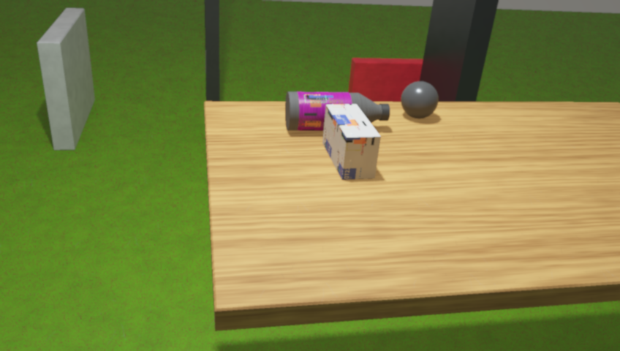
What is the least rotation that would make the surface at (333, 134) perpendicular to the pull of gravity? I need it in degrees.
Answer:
approximately 90 degrees
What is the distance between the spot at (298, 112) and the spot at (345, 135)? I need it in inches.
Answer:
approximately 5.9 inches
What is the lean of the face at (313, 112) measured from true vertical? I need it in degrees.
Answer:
approximately 20 degrees
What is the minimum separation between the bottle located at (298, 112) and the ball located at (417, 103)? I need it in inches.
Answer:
approximately 2.1 inches
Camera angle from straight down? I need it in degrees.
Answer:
approximately 62 degrees
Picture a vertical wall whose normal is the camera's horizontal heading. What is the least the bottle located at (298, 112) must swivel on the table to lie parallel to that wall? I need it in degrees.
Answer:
approximately 9 degrees
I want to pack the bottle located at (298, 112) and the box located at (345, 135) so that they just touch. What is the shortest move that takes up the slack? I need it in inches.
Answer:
approximately 0.8 inches
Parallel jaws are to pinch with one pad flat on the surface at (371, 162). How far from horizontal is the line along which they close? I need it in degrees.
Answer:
approximately 0 degrees
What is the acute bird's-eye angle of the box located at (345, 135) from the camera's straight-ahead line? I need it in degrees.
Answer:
approximately 14 degrees
